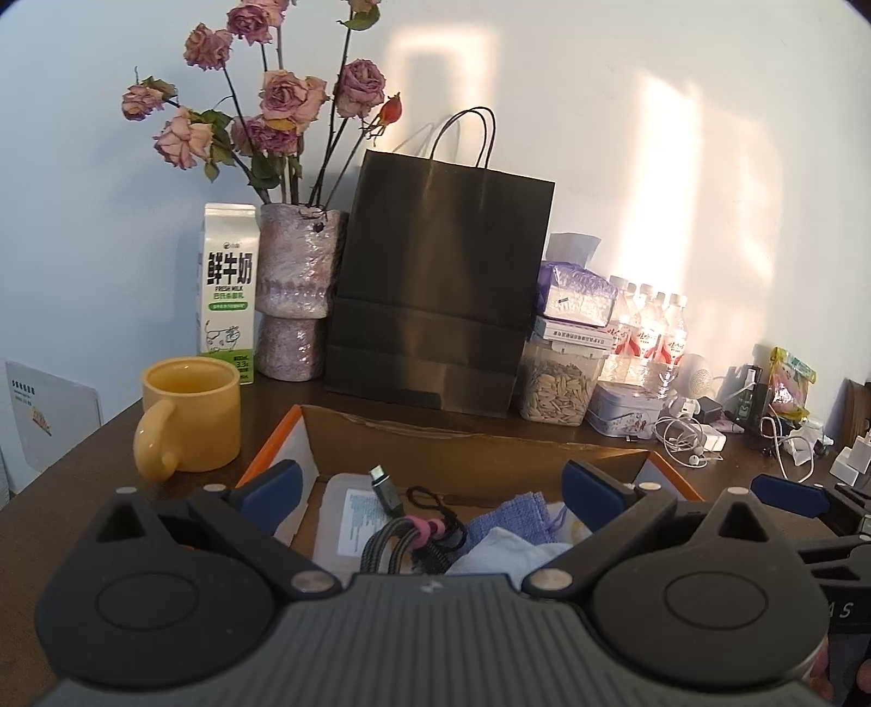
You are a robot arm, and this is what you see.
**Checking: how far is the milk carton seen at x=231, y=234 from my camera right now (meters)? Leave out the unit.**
0.437

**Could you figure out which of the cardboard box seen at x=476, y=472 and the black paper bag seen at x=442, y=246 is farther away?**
black paper bag

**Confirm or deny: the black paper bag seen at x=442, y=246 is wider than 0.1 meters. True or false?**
True

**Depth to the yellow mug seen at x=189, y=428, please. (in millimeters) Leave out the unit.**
290

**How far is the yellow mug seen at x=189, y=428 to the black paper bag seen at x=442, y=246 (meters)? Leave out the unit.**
0.369

